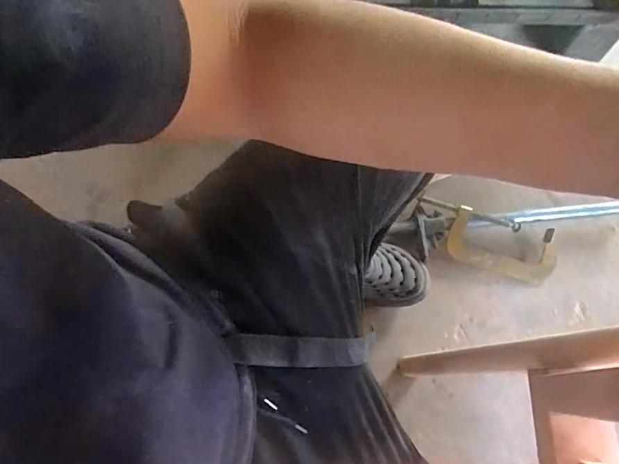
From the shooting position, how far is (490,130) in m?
0.221

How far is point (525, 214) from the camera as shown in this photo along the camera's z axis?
82.4 centimetres

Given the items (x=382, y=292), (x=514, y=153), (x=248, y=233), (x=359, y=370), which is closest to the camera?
(x=514, y=153)

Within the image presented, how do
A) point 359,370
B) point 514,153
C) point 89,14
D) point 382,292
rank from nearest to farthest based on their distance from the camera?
point 89,14, point 514,153, point 359,370, point 382,292

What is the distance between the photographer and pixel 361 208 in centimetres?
39.9

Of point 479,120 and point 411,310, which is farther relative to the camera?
point 411,310

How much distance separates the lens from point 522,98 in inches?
7.97

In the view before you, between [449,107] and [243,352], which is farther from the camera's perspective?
[243,352]

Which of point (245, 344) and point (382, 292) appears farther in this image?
point (382, 292)

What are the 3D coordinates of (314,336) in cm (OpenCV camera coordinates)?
(0.5, 11.2, 46.4)

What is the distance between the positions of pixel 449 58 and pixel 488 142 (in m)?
0.047

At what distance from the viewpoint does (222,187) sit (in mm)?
443

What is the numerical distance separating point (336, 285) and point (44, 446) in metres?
0.277

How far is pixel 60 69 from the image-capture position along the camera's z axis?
0.197 meters

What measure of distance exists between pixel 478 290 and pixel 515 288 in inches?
2.84

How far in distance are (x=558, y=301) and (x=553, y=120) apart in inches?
29.12

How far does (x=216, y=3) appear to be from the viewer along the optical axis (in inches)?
9.60

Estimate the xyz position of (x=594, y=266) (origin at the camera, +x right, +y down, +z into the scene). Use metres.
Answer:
(0.557, 0.067, 0.848)

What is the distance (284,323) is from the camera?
1.511 ft

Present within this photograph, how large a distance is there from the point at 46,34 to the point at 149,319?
228 millimetres

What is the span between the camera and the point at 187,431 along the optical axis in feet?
1.105

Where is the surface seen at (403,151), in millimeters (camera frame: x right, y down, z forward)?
(56, -48, 260)

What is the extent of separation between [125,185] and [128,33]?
0.748 m
